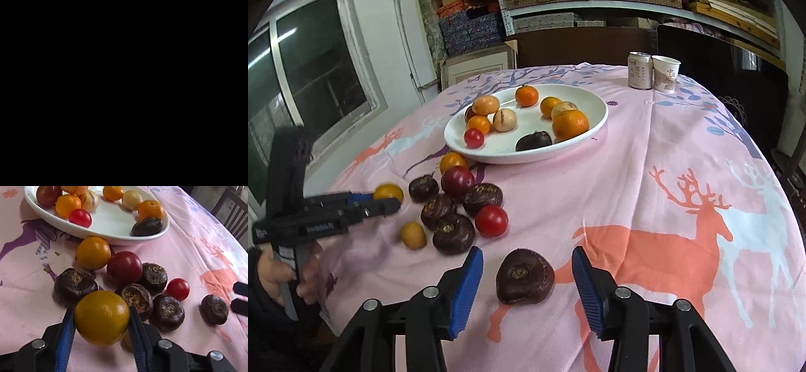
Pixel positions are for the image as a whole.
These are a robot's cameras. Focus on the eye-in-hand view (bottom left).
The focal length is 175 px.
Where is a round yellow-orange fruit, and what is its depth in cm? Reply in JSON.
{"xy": [102, 323], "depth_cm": 10.0}
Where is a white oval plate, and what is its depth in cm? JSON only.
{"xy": [103, 226], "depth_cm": 26.0}
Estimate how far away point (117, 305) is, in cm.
10.6
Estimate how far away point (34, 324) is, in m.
0.140
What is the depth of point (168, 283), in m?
0.199
